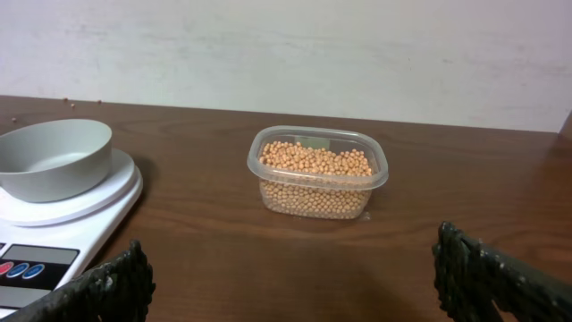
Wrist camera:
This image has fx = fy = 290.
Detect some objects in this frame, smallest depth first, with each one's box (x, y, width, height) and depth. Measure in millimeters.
white kitchen scale: [0, 149, 142, 169], 271 mm
clear plastic container: [247, 126, 142, 93], 327 mm
gray bowl: [0, 119, 112, 83], 358 mm

